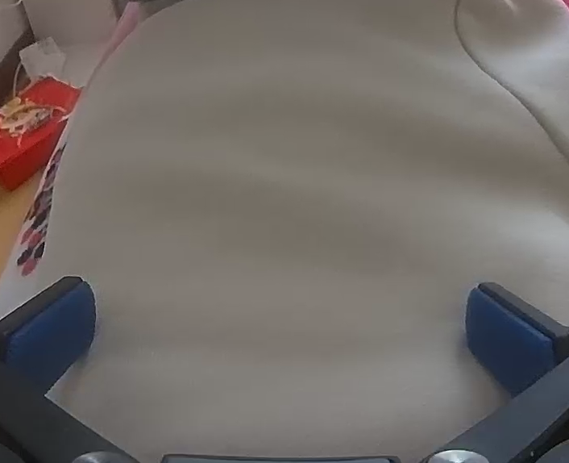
How far off is pixel (136, 108) from whoever took this picture? Reply in plain English.
Answer:
Roughly 22.8 centimetres.
Compute the depth of pixel (168, 206) in camera coordinates. Reply in plain English.
Answer:
About 18.9 centimetres from the camera.
Which has more distance from the camera: pixel (481, 239) or pixel (301, 358)? Reply in plain English.
Answer:
It would be pixel (481, 239).
Tell me the distance between the camera and pixel (532, 248). Reply in plain English.
Answer:
The camera is 16.6 centimetres from pixel (532, 248).
What's the as-the-crow-flies distance from pixel (532, 248) to pixel (481, 239)? Reply in plain English.
Answer:
Roughly 1.6 centimetres in a straight line.
Give me the direct distance from pixel (147, 364) to pixel (301, 358). Reply in plain English.
Answer:
About 3.6 centimetres apart.
